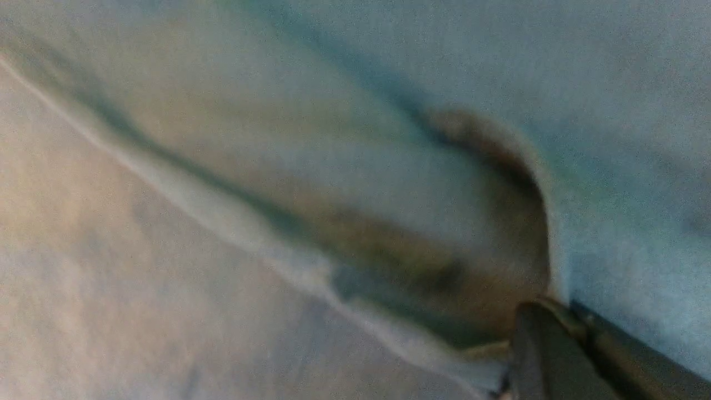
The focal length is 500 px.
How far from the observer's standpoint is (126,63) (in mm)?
159

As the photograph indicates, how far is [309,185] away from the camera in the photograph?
149 millimetres

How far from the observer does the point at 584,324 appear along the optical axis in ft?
0.320

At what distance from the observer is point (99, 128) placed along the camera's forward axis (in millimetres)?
155

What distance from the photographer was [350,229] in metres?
0.148

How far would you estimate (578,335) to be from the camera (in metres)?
0.095

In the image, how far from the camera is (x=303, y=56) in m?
0.153

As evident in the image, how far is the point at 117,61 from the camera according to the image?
0.159m

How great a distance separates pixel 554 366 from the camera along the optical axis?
0.085 m
